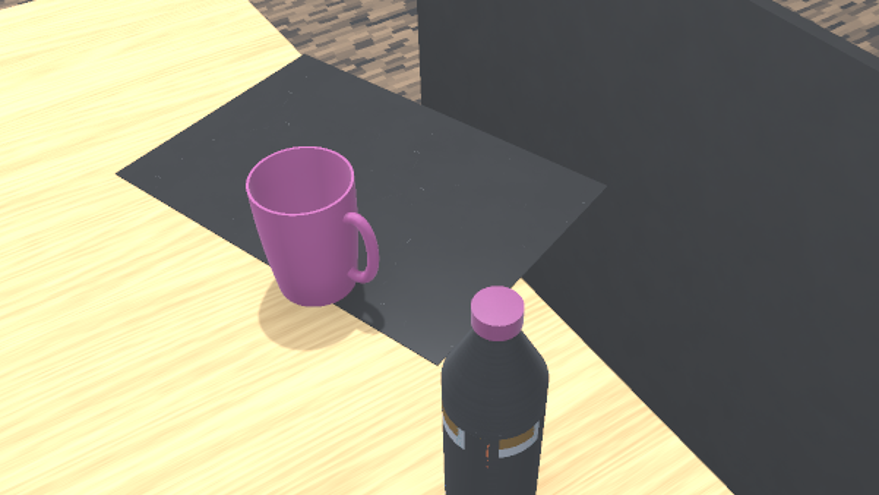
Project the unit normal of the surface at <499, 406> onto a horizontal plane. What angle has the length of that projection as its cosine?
26 deg
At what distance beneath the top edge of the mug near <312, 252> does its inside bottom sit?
11 cm
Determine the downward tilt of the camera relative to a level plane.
44 deg
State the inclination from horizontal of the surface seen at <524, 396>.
64 deg
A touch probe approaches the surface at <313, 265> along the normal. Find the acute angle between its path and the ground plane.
4 deg
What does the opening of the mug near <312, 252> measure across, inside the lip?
8 cm
